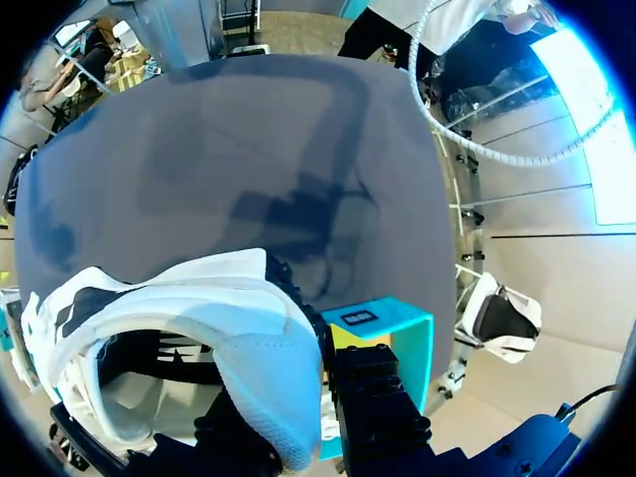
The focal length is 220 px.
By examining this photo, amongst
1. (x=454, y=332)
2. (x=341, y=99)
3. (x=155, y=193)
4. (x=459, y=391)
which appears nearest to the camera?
(x=155, y=193)

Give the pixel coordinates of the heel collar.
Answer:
[265, 380]

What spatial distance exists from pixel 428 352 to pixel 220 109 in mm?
642

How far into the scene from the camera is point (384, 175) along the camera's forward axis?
0.455 meters

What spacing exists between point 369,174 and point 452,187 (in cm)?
146.9

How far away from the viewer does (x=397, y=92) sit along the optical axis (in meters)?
0.482

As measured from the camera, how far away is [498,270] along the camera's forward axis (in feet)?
4.118

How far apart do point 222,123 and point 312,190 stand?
0.246 meters

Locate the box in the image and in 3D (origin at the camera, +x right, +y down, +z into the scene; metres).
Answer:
[393, 319], at (0.123, 0.132, 0.318)

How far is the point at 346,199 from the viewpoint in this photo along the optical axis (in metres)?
0.431

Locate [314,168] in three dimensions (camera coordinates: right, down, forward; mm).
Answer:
(-6, -141, 418)

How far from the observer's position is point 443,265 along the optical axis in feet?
1.606

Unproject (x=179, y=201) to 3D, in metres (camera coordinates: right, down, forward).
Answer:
(-0.269, -0.073, 0.354)

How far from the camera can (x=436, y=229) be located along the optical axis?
0.486 meters

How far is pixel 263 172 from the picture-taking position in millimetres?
394

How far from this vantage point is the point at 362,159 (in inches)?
17.48

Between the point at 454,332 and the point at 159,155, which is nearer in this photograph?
the point at 159,155

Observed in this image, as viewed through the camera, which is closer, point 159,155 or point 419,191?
point 159,155

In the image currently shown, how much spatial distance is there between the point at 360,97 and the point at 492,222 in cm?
162.1
